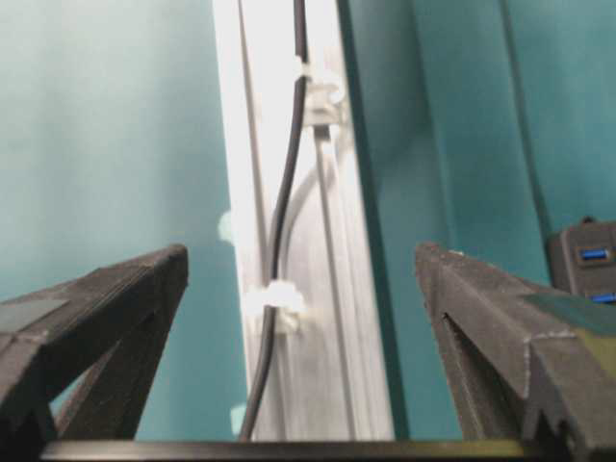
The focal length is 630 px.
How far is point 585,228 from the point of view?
0.291m

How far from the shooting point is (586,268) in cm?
28.7

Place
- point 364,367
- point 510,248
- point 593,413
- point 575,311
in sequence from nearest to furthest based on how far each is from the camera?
point 593,413 → point 575,311 → point 364,367 → point 510,248

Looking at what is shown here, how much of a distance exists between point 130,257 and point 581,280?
0.704 feet

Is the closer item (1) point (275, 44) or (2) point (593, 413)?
(2) point (593, 413)

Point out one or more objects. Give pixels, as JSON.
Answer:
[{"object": "cable", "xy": [281, 212]}]

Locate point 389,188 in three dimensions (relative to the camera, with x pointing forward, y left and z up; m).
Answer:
(0.316, -0.043, 0.026)

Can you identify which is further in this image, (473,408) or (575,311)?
(473,408)

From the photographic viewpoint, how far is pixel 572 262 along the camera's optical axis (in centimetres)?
28.8

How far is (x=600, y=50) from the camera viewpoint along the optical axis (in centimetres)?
33.2

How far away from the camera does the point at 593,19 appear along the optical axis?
336mm

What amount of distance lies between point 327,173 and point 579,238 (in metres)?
0.121

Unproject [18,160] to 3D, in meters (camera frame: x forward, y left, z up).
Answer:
(0.321, 0.147, 0.041)

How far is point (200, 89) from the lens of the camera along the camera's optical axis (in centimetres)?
32.9

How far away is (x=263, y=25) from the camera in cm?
32.3

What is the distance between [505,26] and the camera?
336mm

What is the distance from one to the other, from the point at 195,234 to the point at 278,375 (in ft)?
0.281

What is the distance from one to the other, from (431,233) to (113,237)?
158 millimetres
